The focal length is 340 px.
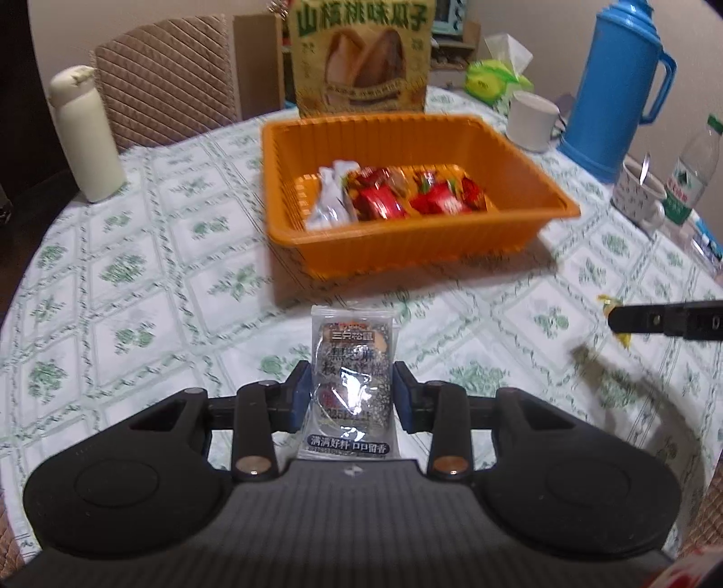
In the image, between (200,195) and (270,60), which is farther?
(270,60)

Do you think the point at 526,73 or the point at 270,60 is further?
the point at 526,73

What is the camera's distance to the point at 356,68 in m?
0.384

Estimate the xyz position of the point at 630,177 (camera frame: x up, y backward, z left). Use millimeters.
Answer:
(156, -343, -398)

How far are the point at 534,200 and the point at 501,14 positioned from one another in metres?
1.232

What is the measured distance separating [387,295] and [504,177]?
0.687 ft

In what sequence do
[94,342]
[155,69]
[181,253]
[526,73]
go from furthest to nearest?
[526,73] > [155,69] > [181,253] > [94,342]

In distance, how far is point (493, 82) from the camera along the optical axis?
1.929 ft

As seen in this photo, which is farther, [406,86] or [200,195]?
[406,86]

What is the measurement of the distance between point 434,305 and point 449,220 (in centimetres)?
7.1

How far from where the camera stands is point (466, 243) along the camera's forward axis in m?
0.278

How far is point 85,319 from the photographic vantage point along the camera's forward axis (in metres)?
0.236

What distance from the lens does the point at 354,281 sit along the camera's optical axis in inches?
10.89

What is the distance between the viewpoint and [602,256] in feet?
1.047

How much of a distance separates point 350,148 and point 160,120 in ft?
2.736

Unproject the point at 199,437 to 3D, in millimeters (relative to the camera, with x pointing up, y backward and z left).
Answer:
(-39, -75, 40)

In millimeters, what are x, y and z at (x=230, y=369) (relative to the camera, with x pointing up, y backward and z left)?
(-58, -221, 86)

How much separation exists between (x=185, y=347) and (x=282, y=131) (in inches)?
9.75

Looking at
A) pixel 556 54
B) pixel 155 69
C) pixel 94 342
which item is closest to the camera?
pixel 94 342

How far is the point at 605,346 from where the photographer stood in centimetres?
24.0

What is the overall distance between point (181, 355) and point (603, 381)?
33.8 centimetres

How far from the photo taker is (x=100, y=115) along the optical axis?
0.291m

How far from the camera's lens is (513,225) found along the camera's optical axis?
265mm
